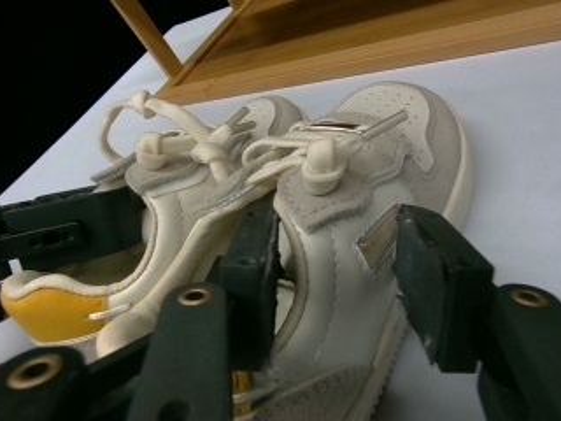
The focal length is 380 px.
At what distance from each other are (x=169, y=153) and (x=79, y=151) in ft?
1.026

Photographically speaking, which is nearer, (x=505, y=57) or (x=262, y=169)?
(x=262, y=169)

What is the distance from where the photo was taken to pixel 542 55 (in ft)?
0.594

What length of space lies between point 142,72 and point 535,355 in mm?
518

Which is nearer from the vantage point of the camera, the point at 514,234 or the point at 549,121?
the point at 514,234

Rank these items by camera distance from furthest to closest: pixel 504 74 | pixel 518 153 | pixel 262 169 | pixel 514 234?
pixel 504 74, pixel 518 153, pixel 514 234, pixel 262 169

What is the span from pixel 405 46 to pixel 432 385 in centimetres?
19.5

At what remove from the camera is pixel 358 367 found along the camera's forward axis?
86 millimetres

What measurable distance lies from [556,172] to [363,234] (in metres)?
0.102

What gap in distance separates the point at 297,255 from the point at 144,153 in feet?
0.263

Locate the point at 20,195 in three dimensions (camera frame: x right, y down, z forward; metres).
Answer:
(-0.258, -0.015, 0.394)

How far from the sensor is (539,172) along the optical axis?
0.142 meters

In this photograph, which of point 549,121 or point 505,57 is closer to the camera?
point 549,121

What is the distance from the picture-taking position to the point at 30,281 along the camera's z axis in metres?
0.120

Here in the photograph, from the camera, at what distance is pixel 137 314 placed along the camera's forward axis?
9.5 centimetres

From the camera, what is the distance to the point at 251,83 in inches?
11.75

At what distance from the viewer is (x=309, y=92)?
0.872 feet

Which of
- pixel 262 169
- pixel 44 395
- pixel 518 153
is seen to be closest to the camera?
pixel 44 395

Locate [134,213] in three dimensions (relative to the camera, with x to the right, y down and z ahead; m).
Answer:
(-0.055, 0.001, 0.148)

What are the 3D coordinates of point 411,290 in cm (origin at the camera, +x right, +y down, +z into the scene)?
(2.9, 1.8, 8.4)

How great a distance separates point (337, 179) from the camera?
0.288 ft

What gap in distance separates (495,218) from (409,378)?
6.8 centimetres

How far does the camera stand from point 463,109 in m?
0.184
